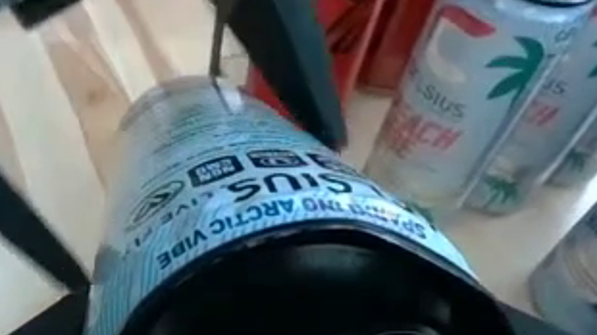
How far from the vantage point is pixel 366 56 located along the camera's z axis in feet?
1.362

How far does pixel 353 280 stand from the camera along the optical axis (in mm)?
78

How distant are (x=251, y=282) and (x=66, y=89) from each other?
41.2 centimetres

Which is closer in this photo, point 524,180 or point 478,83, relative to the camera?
point 478,83

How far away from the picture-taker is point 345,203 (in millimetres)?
84

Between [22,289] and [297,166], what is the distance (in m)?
0.291

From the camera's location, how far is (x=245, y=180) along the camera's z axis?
93 millimetres

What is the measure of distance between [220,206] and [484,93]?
21.0 centimetres

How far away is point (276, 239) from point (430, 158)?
24.1 centimetres

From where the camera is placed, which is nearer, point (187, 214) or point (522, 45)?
point (187, 214)

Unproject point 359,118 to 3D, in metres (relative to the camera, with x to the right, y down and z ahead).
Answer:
(0.038, -0.031, 0.415)

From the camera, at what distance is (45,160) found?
399 mm

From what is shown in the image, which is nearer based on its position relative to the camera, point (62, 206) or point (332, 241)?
point (332, 241)

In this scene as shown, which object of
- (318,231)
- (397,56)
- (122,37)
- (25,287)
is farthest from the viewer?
(122,37)

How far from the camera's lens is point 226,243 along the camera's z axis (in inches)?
2.92

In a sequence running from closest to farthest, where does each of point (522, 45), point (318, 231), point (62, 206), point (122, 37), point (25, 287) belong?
point (318, 231)
point (522, 45)
point (25, 287)
point (62, 206)
point (122, 37)

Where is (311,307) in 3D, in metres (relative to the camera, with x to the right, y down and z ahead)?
(0.001, 0.017, 0.077)

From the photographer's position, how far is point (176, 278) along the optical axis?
0.072 m

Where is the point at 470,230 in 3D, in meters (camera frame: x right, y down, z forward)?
(0.098, 0.037, 0.372)

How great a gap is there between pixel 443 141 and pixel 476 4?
0.219 feet

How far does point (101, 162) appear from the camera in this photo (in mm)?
408

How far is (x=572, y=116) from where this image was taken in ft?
1.048
